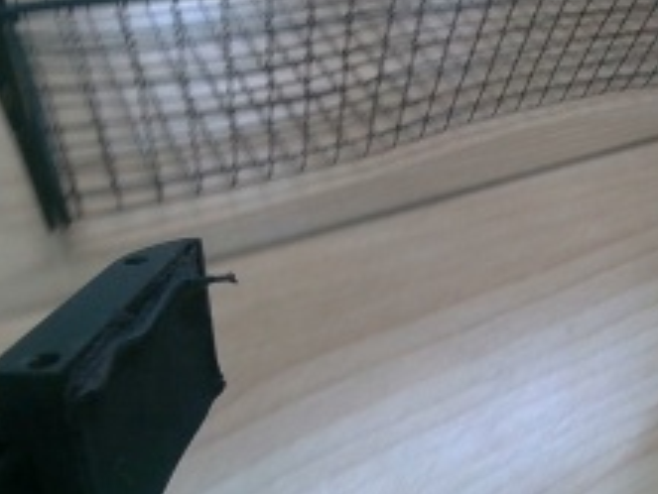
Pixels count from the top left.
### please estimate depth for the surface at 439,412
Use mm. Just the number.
190

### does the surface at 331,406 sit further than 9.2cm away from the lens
Yep

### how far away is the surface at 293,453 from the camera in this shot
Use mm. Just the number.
182

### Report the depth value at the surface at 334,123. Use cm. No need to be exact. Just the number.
28

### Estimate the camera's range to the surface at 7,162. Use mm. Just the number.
257

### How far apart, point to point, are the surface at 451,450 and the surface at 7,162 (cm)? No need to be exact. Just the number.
19

